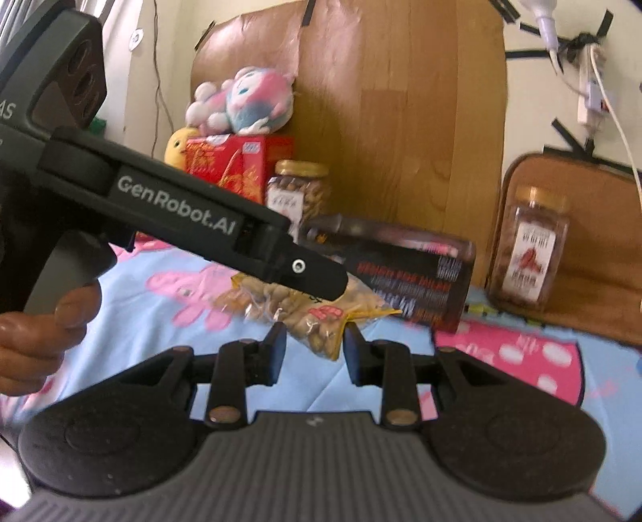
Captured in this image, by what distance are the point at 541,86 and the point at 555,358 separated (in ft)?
1.399

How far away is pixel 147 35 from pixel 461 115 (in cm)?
88.3

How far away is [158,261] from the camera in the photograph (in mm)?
406

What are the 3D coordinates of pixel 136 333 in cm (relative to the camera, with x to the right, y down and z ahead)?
(-16.8, 7.1, 24.1)

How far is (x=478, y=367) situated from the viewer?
0.239ft

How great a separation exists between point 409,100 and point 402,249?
12.76 inches

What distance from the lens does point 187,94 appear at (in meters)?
0.709

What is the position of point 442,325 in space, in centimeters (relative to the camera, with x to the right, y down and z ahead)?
(13.5, 7.1, 28.6)

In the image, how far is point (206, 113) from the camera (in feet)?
1.694

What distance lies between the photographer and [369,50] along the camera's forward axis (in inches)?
17.83

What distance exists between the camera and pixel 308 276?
4.83 inches

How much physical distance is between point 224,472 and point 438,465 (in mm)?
38

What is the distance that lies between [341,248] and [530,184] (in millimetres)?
342

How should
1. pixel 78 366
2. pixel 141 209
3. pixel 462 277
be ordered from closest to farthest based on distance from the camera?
1. pixel 141 209
2. pixel 78 366
3. pixel 462 277

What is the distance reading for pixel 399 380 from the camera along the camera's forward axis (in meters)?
0.071

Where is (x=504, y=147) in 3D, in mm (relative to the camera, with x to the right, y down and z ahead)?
(316, -184, 397)

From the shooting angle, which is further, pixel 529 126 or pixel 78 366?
pixel 529 126

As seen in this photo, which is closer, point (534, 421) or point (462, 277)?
point (534, 421)

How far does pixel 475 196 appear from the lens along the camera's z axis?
0.448 m

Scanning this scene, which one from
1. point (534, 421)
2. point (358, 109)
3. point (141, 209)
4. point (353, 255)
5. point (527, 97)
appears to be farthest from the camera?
point (358, 109)

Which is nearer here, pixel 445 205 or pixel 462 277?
pixel 462 277

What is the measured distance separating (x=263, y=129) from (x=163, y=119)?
0.507 metres

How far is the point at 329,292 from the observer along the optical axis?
0.129 meters
